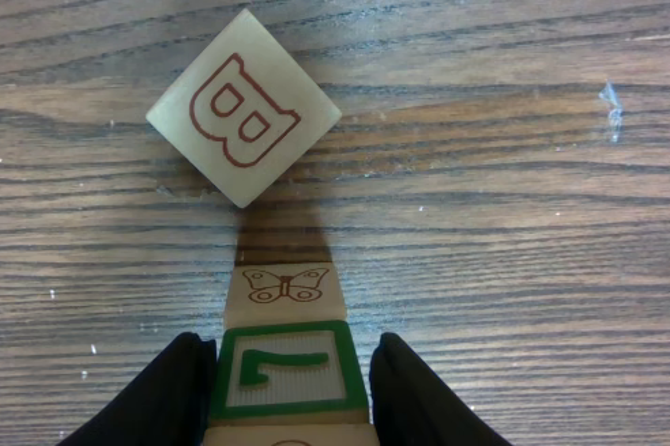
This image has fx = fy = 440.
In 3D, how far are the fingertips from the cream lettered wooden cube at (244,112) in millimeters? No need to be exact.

53 mm.

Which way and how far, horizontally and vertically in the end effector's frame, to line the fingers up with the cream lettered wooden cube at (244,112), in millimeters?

Left by 6 mm / up by 49 mm.

